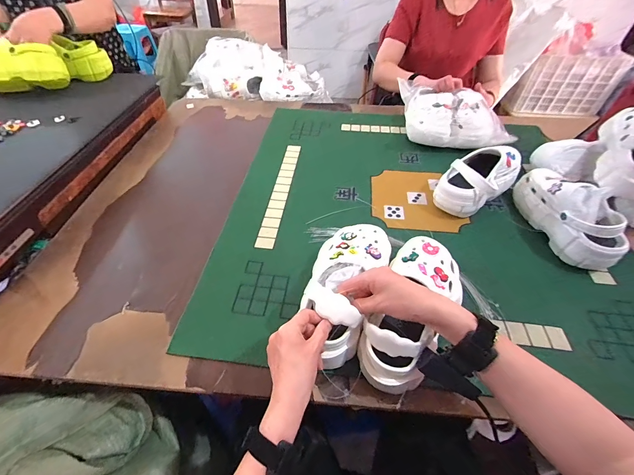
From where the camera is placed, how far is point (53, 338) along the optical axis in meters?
0.495

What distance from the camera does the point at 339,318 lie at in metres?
0.405

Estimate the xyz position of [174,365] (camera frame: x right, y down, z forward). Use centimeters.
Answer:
(-21.9, 19.7, 46.9)

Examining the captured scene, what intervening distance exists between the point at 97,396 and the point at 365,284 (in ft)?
1.727

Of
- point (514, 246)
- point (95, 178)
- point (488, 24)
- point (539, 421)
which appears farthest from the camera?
point (488, 24)

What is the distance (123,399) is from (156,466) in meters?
0.129

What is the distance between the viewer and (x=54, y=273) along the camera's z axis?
0.581 m

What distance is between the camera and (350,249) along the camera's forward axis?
20.17 inches

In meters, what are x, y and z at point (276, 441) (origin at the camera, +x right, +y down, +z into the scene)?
(-0.042, 0.211, 0.317)

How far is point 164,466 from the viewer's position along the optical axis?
1.716 feet

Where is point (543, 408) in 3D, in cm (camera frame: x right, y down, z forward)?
(23.3, 17.7, 32.0)

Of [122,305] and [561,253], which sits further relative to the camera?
[561,253]

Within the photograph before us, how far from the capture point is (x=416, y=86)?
0.945 m

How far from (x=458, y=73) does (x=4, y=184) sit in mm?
1419

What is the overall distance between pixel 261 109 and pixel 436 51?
67.6cm

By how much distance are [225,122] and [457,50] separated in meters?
0.866

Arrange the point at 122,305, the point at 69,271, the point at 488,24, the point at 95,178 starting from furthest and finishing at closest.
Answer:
the point at 488,24 > the point at 95,178 > the point at 69,271 > the point at 122,305

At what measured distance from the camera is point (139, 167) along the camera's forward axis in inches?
30.73

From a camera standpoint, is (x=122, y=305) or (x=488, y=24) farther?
(x=488, y=24)

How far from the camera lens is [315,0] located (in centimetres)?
221.9

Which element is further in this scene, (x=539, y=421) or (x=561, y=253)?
(x=561, y=253)

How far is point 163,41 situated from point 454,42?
47.13 inches

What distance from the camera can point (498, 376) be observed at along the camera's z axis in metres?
0.344
